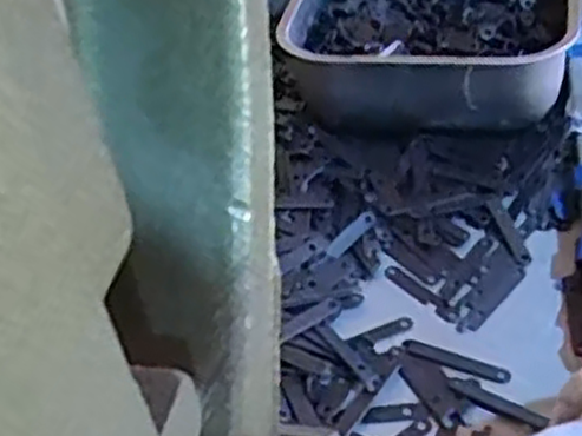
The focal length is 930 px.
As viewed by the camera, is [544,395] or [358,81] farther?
[358,81]

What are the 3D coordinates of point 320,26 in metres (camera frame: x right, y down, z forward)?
(0.020, -0.130, 0.632)

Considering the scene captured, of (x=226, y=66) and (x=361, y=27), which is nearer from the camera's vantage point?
(x=226, y=66)

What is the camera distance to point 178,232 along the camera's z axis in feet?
0.512

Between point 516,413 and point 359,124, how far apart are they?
0.224 m

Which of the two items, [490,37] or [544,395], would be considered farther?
[490,37]

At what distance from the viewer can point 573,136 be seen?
1.741ft

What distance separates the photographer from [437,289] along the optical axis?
47.6 centimetres

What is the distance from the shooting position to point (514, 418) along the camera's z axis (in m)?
0.406

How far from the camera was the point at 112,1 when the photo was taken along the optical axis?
0.155 m

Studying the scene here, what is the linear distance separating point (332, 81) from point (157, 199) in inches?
15.86

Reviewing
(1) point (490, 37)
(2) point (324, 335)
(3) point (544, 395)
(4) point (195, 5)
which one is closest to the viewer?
(4) point (195, 5)

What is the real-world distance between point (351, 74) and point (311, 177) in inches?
2.52

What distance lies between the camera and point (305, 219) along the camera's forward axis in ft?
1.685

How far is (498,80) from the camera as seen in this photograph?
52.0 centimetres

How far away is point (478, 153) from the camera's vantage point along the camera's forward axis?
55.1 centimetres

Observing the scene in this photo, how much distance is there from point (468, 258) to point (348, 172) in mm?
94

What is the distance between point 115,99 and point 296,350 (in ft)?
0.980

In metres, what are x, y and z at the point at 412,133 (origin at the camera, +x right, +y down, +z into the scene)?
(0.074, -0.051, 0.563)

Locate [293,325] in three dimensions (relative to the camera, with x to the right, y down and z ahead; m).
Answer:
(0.001, 0.053, 0.455)

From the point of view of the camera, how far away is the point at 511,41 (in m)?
0.585

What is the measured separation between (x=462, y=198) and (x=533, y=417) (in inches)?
6.03

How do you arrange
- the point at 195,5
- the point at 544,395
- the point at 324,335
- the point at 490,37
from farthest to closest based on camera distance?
the point at 490,37, the point at 324,335, the point at 544,395, the point at 195,5
